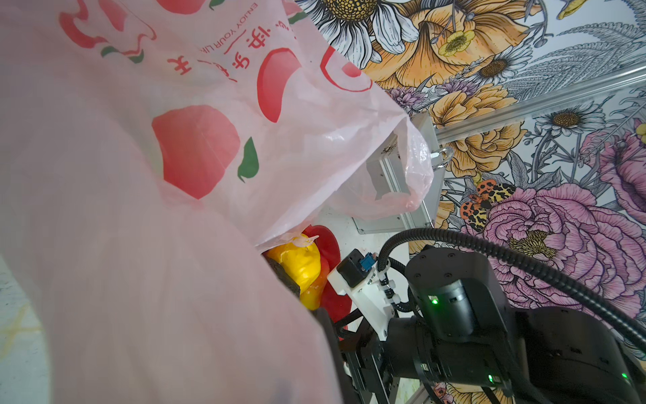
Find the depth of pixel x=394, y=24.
0.444 m.

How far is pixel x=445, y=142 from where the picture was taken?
Roughly 0.803 m.

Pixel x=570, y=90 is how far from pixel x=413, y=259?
They're about 0.750 m apart.

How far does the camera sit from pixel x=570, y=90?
Pixel x=570, y=90 sits about 0.594 m away.

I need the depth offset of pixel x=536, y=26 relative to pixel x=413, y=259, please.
It's 0.221 m deeper.

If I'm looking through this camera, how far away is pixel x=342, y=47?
0.492 m or so.

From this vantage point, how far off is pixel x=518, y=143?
0.669 m from the camera.

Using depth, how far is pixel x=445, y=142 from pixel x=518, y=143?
Roughly 0.196 m in a straight line.

